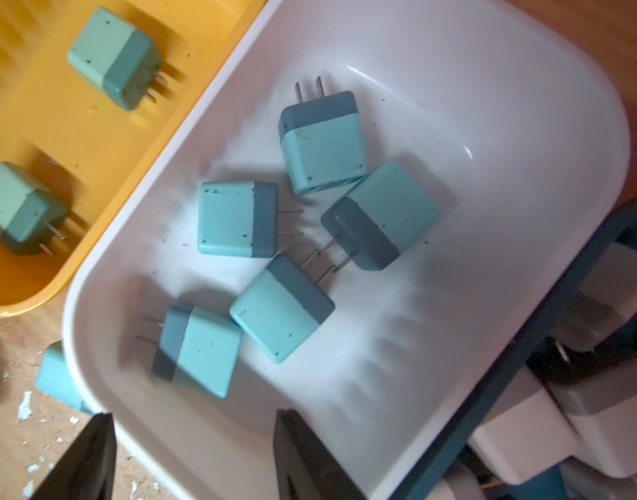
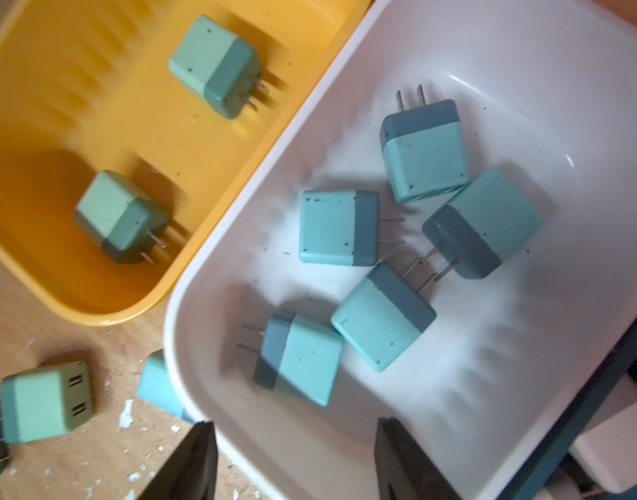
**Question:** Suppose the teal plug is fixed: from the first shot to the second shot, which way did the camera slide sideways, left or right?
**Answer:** Left

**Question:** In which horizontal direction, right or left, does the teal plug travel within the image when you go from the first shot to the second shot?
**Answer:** Right

